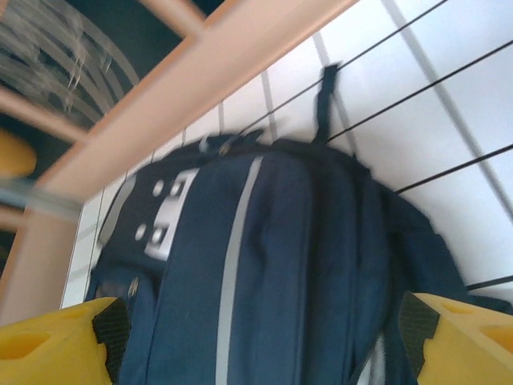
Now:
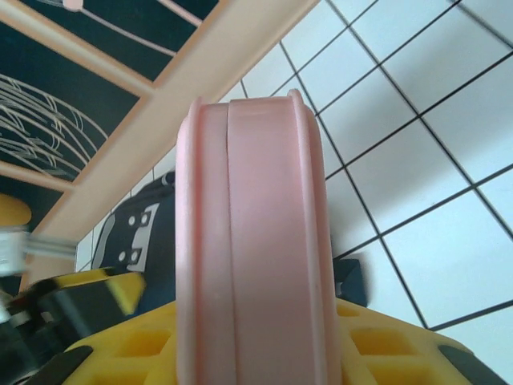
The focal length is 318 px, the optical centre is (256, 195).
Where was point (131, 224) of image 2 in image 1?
[156, 192]
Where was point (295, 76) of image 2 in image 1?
[398, 31]
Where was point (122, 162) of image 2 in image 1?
[148, 118]
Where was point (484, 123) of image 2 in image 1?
out of view
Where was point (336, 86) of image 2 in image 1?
[467, 46]
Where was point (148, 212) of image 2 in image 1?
[181, 181]
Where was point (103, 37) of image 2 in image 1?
out of view
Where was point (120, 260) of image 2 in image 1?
[137, 237]
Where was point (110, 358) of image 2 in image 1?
on the gripper
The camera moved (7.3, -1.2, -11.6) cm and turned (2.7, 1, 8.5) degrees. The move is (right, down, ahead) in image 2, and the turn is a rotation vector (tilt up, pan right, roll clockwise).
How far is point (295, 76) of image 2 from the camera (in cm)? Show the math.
Same point in image 1: (398, 31)
Lens distortion: small
Corrected for the turn = (398, 31) rotated by (-2.7, -1, -8.5) degrees = (364, 33)
Parallax in x = 364 - 295 = 69 px
Pixels from centre = 364 - 256 = 108 px
Depth = (focal length * move right - pixels from centre * move ahead) / parallax = (318 * 7.3 - 108 * (-11.6)) / 69 = (2321.4 - (-1252.8)) / 69 = 3574.2 / 69 = 51.8 cm
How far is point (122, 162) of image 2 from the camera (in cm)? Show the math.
Same point in image 1: (148, 118)
Lens distortion: small
Corrected for the turn = (148, 118) rotated by (-2.7, -1, -8.5) degrees = (134, 150)
Parallax in x = 134 - 122 = 12 px
Pixels from centre = 134 - 256 = -122 px
Depth = (focal length * move right - pixels from centre * move ahead) / parallax = (318 * 7.3 - (-122) * (-11.6)) / 12 = (2321.4 - 1415.2) / 12 = 906.2 / 12 = 75.5 cm
